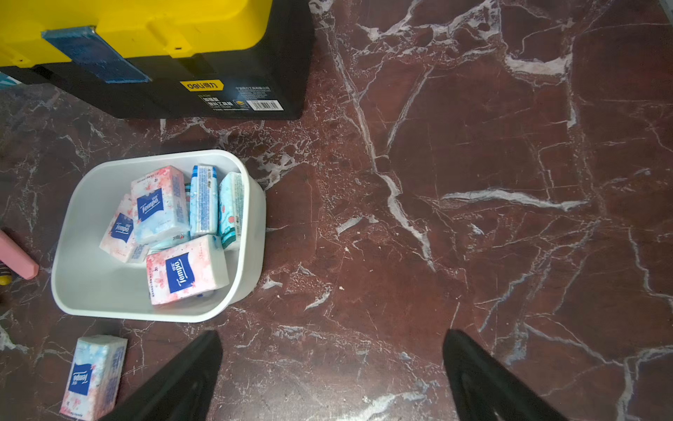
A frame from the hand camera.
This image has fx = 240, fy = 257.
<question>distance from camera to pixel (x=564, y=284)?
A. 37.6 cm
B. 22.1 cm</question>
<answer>B. 22.1 cm</answer>
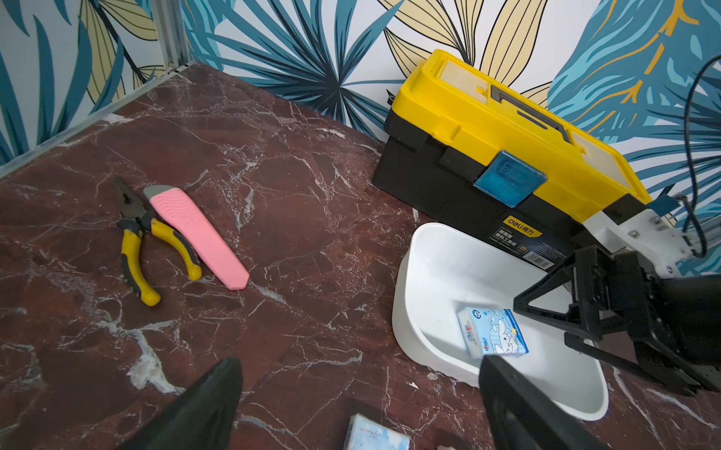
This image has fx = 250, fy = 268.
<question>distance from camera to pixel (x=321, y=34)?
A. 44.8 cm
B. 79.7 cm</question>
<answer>A. 44.8 cm</answer>
